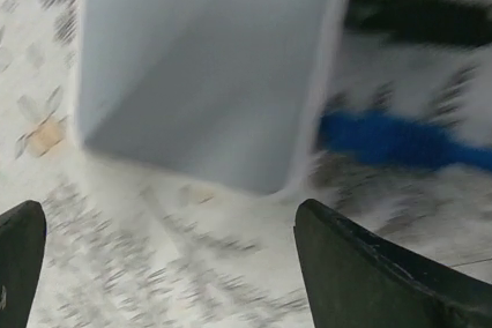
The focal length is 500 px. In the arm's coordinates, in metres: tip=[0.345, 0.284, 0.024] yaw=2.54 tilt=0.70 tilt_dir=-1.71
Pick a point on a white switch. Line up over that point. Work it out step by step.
White switch: pixel (209, 16)
Where the gripper would land: (190, 189)
Error right in the picture ≈ 0.014 m
Error up in the picture ≈ 0.056 m
Picture right, in the arm's axes = (cos(yaw), sin(yaw)) = (cos(2.54), sin(2.54)) = (-0.824, 0.566)
Picture up, in the arm's axes = (-sin(yaw), cos(yaw)) = (-0.566, -0.824)
Move = error right · picture right + error up · picture up = 0.014 · (-0.824, 0.566) + 0.056 · (-0.566, -0.824) = (-0.043, -0.038) m
New position = tip + move = (0.345, 0.284) + (-0.043, -0.038) = (0.302, 0.246) m
Distance to move = √((-0.043)² + (-0.038)²) = 0.057 m
Lined up before the move (within 0.02 m)? 0.057 ≥ 0.02, so no
